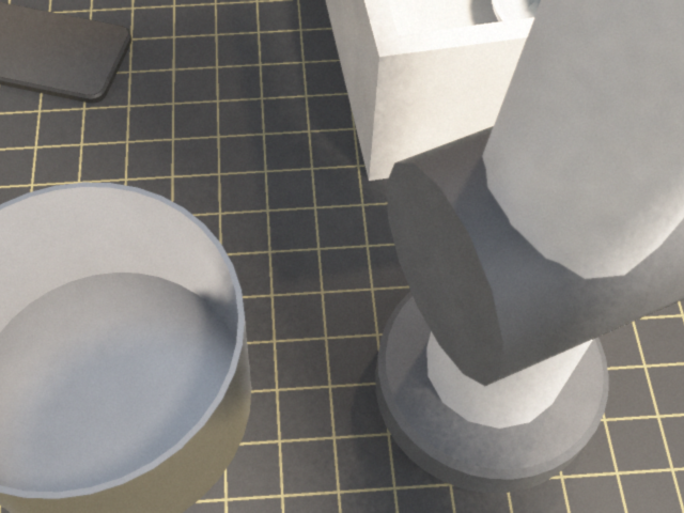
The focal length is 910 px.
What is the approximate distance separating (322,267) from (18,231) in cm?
18.3

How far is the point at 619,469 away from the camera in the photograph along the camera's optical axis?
1.684 ft

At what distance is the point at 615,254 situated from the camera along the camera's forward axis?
32.0cm

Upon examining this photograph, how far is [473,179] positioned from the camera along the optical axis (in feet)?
1.101

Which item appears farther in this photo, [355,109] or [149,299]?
[355,109]

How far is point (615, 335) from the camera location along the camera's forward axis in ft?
1.818

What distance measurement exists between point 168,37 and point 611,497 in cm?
43.0

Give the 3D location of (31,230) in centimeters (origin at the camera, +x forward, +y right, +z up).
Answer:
(50.2, -17.3, 1.5)

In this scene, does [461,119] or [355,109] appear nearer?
[461,119]

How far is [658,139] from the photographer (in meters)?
0.254

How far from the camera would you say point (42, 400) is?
520 mm

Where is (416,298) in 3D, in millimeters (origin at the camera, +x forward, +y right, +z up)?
(412, 33, -19)

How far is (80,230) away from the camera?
0.518 metres

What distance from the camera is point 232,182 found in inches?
23.71

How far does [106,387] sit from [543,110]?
33.9 cm

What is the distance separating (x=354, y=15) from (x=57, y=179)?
0.222 metres

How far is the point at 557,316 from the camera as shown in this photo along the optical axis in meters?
0.337

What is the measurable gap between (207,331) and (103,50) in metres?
0.235

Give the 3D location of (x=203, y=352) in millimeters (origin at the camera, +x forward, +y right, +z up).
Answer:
(537, -82, -57)

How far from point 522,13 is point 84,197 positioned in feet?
1.166
